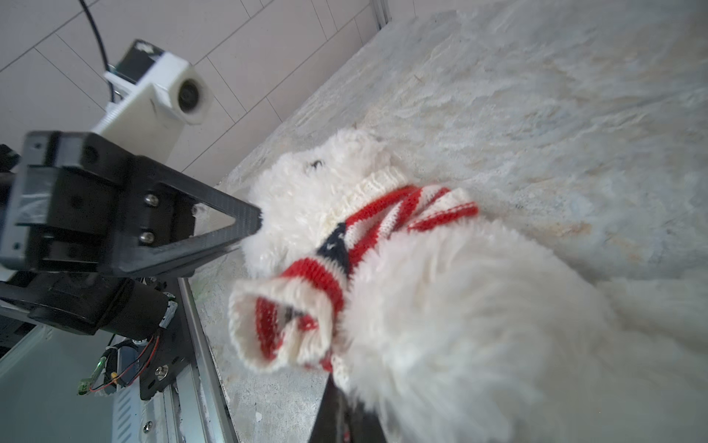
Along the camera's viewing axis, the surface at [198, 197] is 15 centimetres out.
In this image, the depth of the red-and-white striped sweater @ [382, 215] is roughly 11 centimetres.
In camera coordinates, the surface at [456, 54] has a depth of 42 centimetres.
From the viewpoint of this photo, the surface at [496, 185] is 25 centimetres away.
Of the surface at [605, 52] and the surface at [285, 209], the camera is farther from the surface at [605, 52].
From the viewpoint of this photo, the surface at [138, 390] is 31 centimetres away.
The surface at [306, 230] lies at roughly 13 centimetres from the camera.
